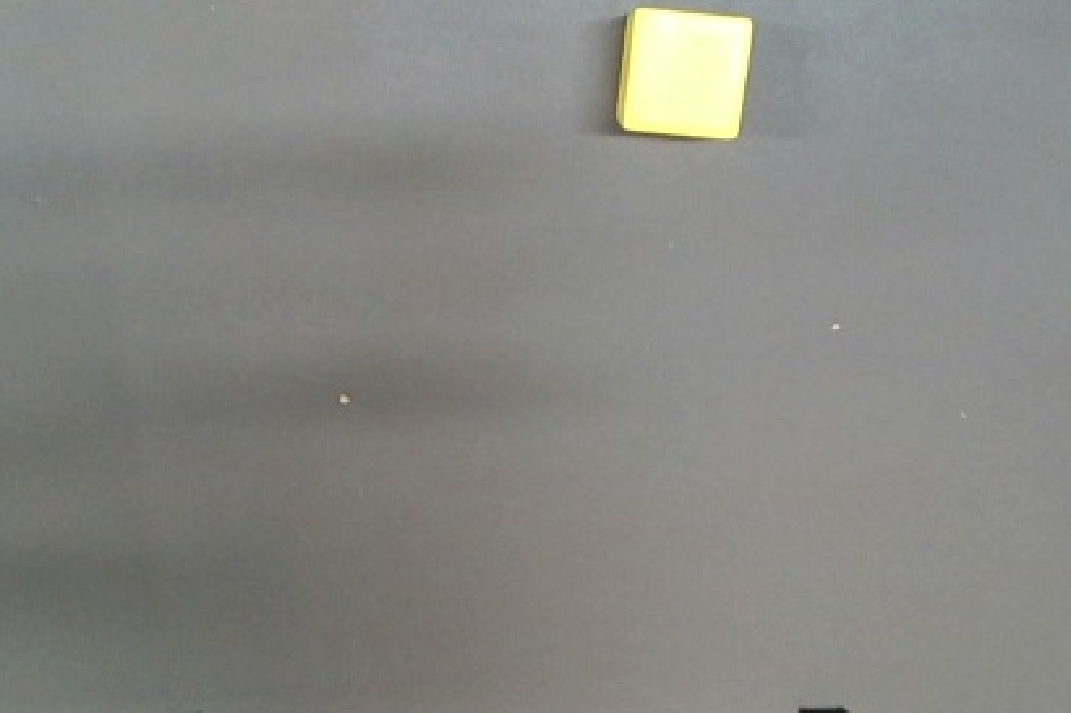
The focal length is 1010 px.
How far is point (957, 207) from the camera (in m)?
0.48
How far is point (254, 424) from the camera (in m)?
0.51
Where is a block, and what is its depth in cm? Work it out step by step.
Location: (685, 77)
Edges: (618, 68), (748, 80)
Apparent size = √((748 - 618)² + (80 - 68)²) = 131 px
True size ≈ 5.4 cm
Depth = focal length · true size / apparent size = 1010 · 5.4 / 131 = 41.6 cm
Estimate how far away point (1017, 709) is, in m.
0.56
